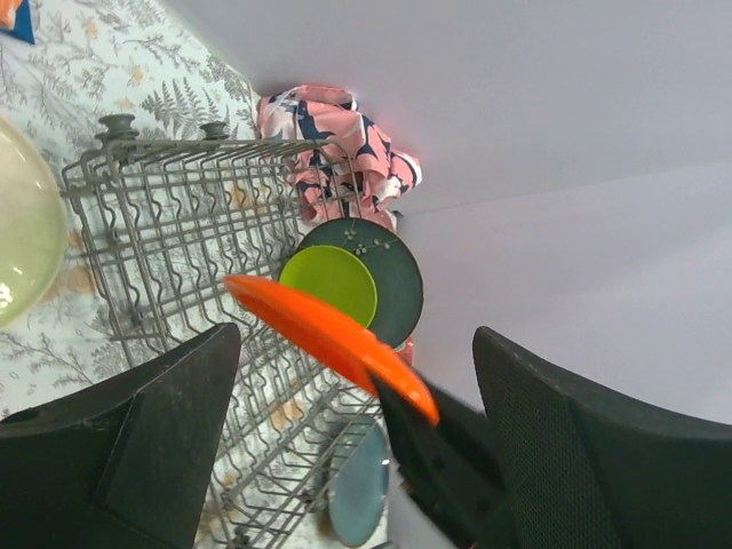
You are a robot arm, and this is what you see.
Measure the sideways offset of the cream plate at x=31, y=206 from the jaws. 285 mm to the left
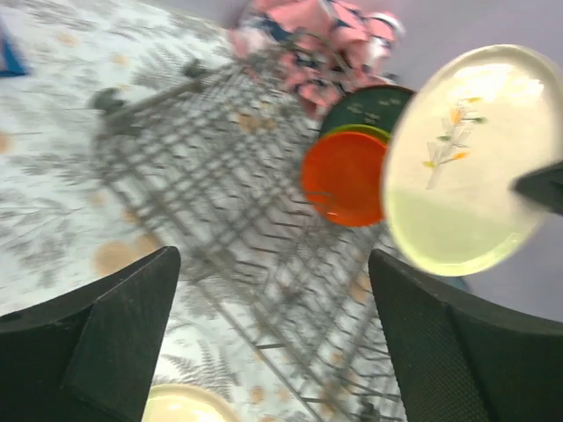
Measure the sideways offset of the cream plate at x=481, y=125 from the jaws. 183 mm to the right
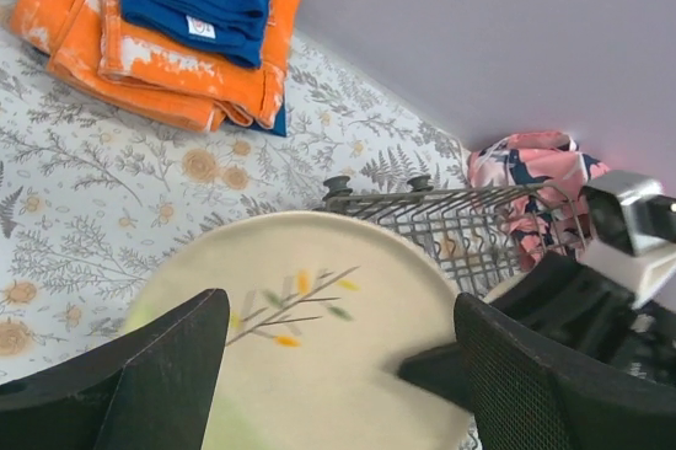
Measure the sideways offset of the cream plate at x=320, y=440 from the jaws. 12 mm to the left
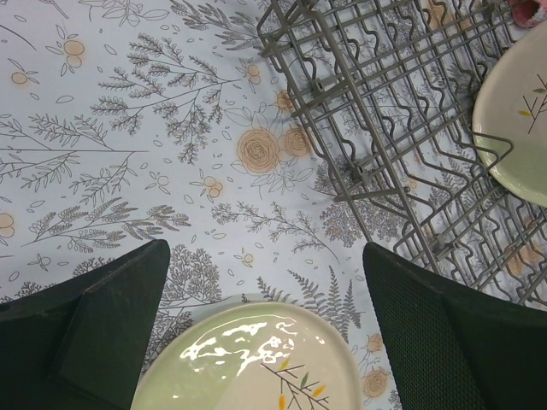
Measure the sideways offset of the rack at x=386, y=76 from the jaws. 125 mm to the right
